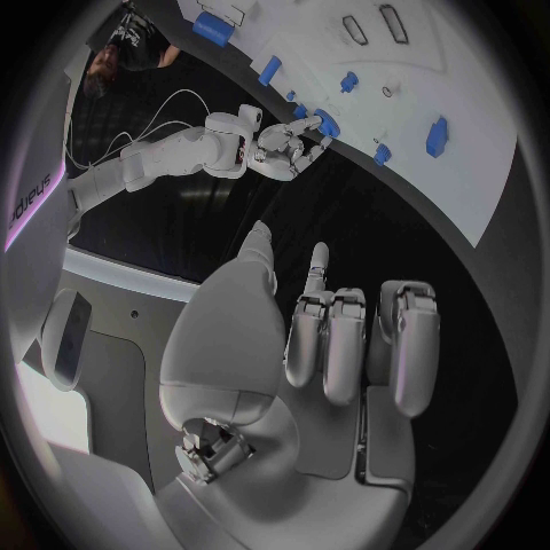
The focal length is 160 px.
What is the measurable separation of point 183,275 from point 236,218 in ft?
2.511

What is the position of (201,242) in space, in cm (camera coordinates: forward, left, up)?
(125.6, 65.5, 23.4)

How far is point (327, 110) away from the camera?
0.694 ft

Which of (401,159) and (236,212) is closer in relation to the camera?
(401,159)

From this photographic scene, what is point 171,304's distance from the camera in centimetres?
134.1

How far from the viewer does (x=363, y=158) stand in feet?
0.879

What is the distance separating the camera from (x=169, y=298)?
136.2cm

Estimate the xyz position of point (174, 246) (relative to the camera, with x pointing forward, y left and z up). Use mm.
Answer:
(1207, 904, 206)

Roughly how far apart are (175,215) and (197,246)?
30.3cm

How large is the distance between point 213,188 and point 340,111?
3.405 feet

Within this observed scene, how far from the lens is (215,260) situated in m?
1.421

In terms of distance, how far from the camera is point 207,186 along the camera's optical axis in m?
0.985

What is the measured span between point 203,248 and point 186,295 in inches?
19.49

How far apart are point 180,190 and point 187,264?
605 millimetres

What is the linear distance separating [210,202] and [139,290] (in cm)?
105.7

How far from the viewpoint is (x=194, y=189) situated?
0.968m

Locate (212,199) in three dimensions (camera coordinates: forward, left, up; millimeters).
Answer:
(1059, 476, 455)

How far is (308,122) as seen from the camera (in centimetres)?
23.2

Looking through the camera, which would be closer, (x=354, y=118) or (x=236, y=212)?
(x=354, y=118)

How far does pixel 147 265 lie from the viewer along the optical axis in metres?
1.230
